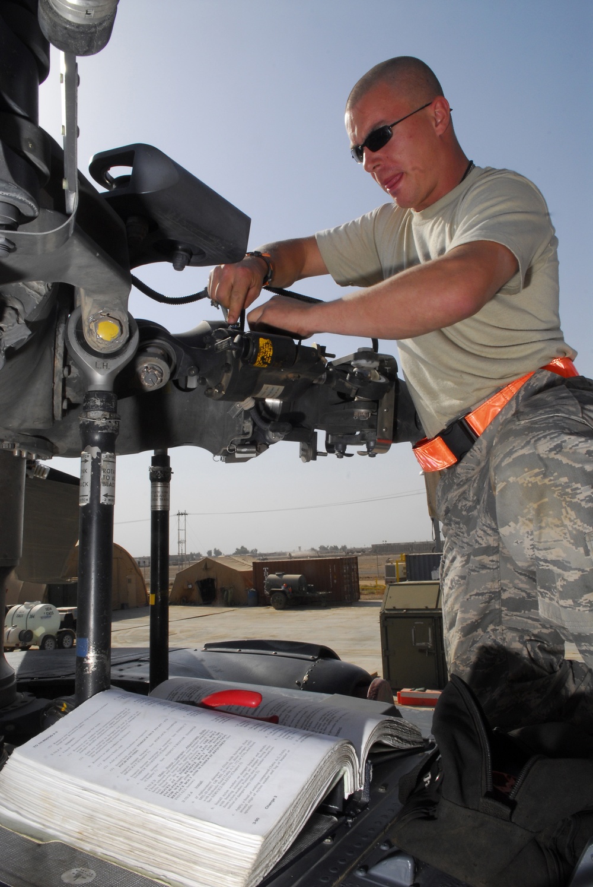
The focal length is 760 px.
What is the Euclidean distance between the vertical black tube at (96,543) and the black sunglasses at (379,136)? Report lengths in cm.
73.7 centimeters
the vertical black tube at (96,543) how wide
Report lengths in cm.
4.1 centimeters
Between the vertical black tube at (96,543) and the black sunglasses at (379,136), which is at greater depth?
the black sunglasses
